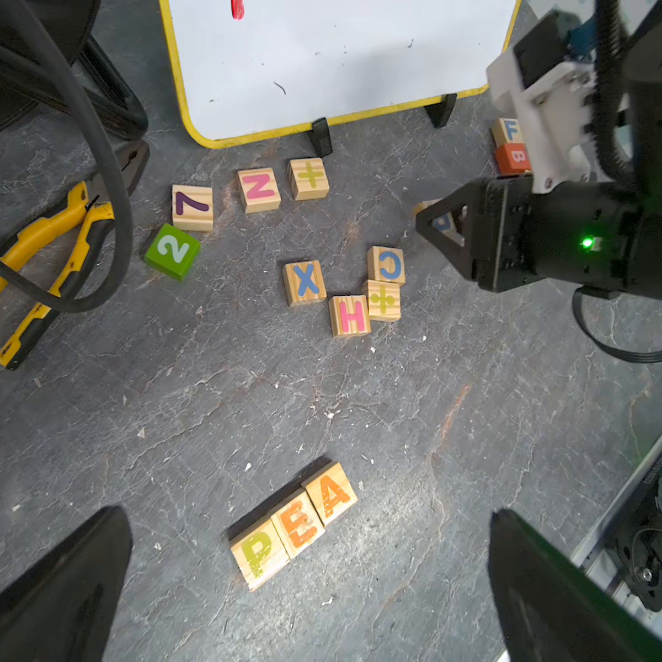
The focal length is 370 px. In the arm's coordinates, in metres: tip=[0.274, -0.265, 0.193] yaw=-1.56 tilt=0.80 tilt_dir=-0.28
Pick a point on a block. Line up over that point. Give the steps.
Block: at (331, 492)
Spot straight below the gripper: (233, 473)
Error right in the image ≈ 0.069 m
Error up in the image ≈ -0.012 m
Image right, in the arm's axes = (cos(yaw), sin(yaw)) = (cos(-1.56), sin(-1.56)) = (0.011, -1.000)
Image up, in the arm's axes = (-sin(yaw), cos(yaw)) = (1.000, 0.011)
Move = error right × image right + error up × image up = 0.069 × (0.011, -1.000) + (-0.012) × (1.000, 0.011) = (-0.011, -0.069) m
Target = tip + move = (0.274, -0.265) + (-0.011, -0.069) = (0.263, -0.334) m
Length of the move = √((-0.011)² + (-0.069)²) = 0.070 m
Lined up to begin with (within 0.02 m)? 0.070 ≥ 0.02, so no
